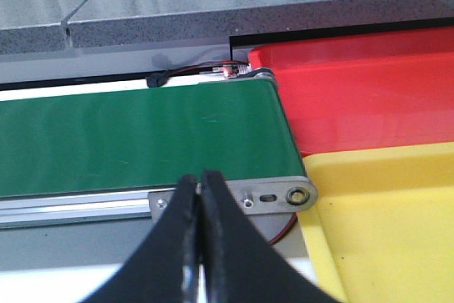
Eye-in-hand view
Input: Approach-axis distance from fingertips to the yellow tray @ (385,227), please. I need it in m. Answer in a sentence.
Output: In the pointing direction, the distance still to close between the jaws and the yellow tray @ (385,227) is 0.166m.
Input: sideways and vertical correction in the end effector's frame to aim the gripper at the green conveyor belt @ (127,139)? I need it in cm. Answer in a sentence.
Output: The in-plane displacement from the gripper axis to the green conveyor belt @ (127,139) amounts to 6.2cm to the left and 8.5cm down.
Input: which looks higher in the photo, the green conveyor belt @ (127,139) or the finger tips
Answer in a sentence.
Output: In the photo, the green conveyor belt @ (127,139) appears higher than the finger tips.
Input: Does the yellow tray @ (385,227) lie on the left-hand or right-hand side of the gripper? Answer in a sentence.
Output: Aligning the TCP with the yellow tray @ (385,227) requires a shift to the right.
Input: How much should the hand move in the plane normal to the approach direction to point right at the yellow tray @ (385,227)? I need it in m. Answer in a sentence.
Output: In gripper coordinates, pointing the fingers straight at the yellow tray @ (385,227) calls for a shift of 0.141m to the right and 0.138m down.
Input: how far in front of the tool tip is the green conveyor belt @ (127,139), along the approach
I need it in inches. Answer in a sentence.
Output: The green conveyor belt @ (127,139) lies ahead of the gripper tips, along the gripper axis, by 8.2in.
